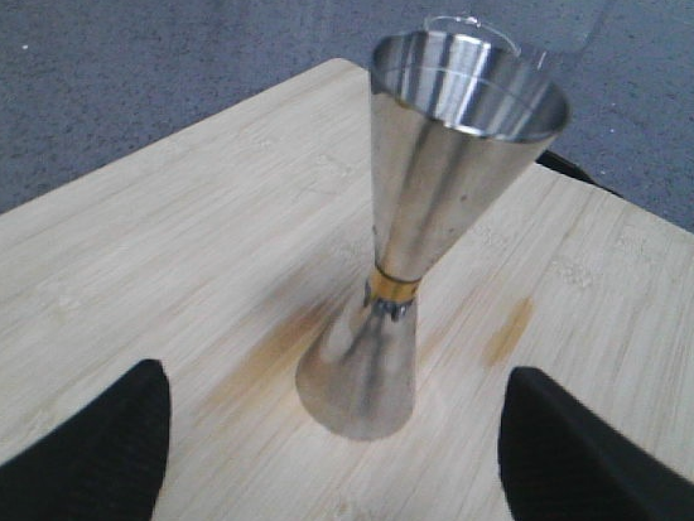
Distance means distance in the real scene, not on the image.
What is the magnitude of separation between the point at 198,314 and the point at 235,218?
0.056 metres

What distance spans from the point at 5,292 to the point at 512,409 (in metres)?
0.169

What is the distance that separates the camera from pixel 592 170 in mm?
398

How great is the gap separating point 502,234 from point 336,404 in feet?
0.474

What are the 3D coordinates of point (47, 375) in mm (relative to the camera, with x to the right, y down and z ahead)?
(-88, 34, 186)

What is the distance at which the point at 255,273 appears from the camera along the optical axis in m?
0.239

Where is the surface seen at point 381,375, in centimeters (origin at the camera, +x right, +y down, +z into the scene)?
(1.0, 3.3, 18.2)

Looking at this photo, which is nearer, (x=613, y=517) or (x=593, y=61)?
(x=613, y=517)

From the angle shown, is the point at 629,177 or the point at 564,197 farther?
the point at 629,177

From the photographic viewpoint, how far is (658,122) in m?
0.477

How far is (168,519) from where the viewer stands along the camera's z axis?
0.544ft

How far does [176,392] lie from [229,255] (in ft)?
0.215

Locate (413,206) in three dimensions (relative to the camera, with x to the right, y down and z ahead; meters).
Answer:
(0.015, -0.012, 0.142)

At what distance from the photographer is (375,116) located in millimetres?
138

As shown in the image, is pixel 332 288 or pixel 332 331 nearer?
pixel 332 331

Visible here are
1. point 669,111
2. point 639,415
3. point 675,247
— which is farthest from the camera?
point 669,111

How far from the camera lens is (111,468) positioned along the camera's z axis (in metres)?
0.085

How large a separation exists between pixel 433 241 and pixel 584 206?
211 mm

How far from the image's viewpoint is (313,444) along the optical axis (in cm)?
19.0

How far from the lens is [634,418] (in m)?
0.230

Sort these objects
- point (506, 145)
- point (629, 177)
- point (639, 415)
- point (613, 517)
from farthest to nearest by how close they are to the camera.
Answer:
point (629, 177)
point (639, 415)
point (506, 145)
point (613, 517)

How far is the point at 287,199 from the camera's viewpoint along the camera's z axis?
27.7cm

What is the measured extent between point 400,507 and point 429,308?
3.31 inches
